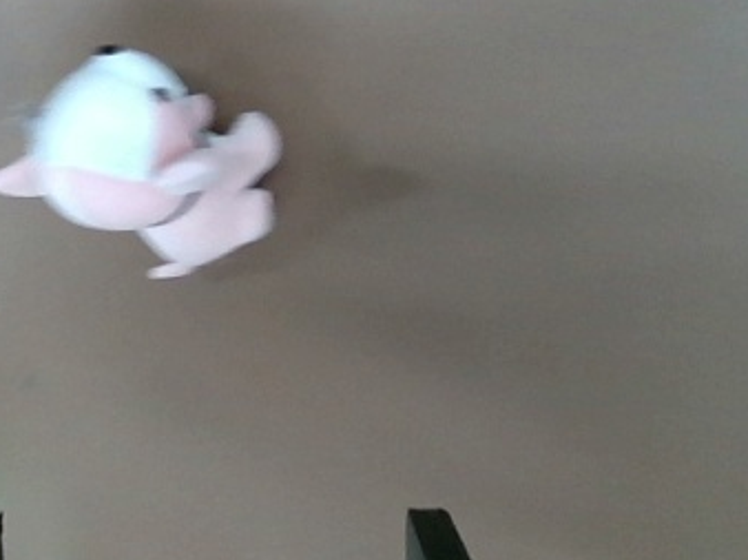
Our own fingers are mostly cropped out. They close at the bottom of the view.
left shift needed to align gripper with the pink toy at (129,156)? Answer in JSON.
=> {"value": true}
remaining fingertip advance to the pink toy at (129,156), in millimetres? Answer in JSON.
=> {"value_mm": 352}
